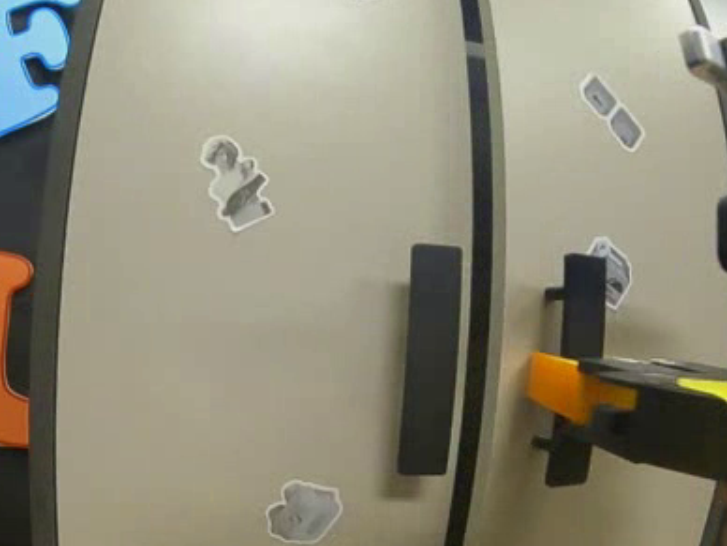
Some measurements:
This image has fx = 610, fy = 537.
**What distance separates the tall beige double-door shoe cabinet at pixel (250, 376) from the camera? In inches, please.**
13.1 inches

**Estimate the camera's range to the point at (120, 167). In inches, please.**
12.8 inches

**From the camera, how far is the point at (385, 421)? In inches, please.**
13.8 inches

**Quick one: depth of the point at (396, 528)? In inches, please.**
13.6 inches

